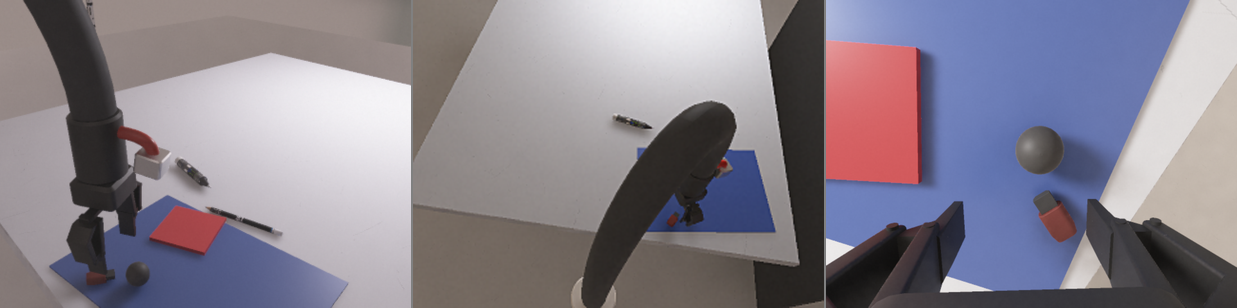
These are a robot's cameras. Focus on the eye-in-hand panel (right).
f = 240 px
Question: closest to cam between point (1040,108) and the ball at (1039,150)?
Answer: the ball at (1039,150)

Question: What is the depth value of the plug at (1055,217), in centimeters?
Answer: 15.8 centimeters

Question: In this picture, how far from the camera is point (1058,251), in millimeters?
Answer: 176 millimeters

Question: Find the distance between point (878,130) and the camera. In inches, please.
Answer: 6.0 inches

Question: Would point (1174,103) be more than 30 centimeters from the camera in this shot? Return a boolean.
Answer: false

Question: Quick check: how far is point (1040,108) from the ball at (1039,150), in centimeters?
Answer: 3.8 centimeters

